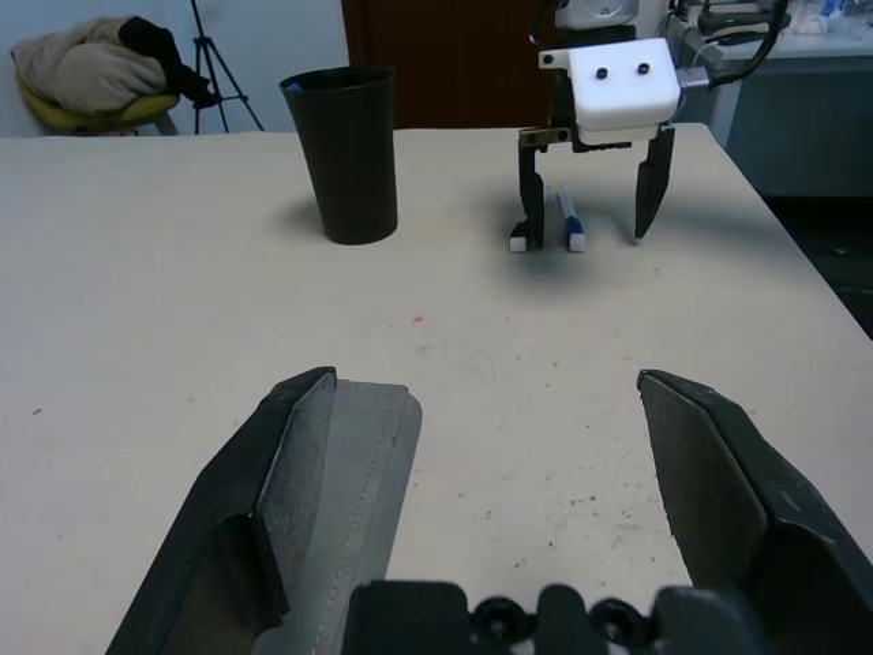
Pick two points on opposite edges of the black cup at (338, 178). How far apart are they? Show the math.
Physical size ≈ 13.0 cm
Endpoints: (336, 69), (340, 242)
Apparent size = √((340 − 336)² + (242 − 69)²) = 173 px
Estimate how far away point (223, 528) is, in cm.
7.2
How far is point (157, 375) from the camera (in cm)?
29.7
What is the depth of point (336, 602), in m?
0.163
